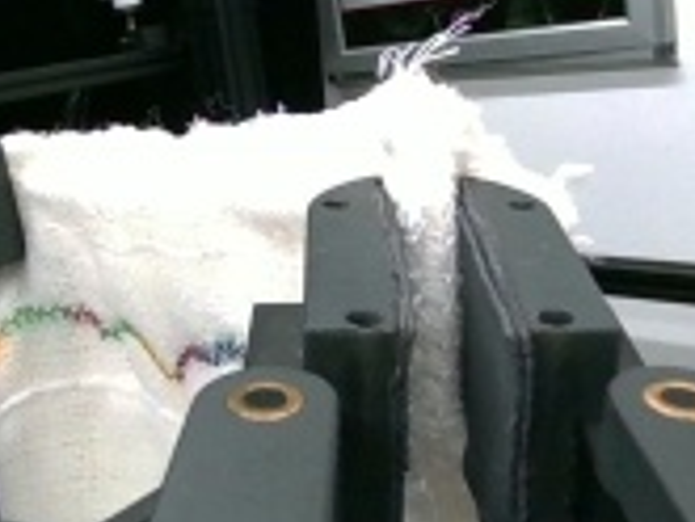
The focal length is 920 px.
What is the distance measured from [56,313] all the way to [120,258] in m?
0.023

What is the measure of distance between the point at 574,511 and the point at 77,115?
136.1 centimetres

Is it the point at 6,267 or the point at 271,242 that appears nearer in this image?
the point at 271,242

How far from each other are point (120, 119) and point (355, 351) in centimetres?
139.2

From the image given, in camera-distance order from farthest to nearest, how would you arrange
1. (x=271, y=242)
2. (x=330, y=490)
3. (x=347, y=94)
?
(x=347, y=94), (x=271, y=242), (x=330, y=490)

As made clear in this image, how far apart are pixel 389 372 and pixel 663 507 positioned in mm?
26

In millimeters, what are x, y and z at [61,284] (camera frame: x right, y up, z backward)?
(-52, -4, -166)

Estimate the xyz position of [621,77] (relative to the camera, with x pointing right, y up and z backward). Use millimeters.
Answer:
(396, 266, -1309)

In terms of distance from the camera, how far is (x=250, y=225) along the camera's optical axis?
0.127m

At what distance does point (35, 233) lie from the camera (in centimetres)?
16.8

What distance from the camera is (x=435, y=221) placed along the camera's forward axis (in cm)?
9.9

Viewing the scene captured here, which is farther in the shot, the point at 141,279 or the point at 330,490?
the point at 141,279

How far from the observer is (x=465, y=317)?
95mm

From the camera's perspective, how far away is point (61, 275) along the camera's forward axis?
16.6 centimetres

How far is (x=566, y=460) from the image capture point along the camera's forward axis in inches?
3.13

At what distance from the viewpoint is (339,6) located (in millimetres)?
1571

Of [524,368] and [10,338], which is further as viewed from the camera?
[10,338]

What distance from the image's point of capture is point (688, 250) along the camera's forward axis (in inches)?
52.19

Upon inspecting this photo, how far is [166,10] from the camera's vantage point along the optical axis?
1.390 metres

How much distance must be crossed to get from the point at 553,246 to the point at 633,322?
1.402m

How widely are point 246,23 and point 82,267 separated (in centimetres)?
128.6

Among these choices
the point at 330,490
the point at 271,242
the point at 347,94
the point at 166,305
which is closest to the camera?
the point at 330,490

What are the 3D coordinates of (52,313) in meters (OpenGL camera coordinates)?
(-0.054, -0.009, -0.168)
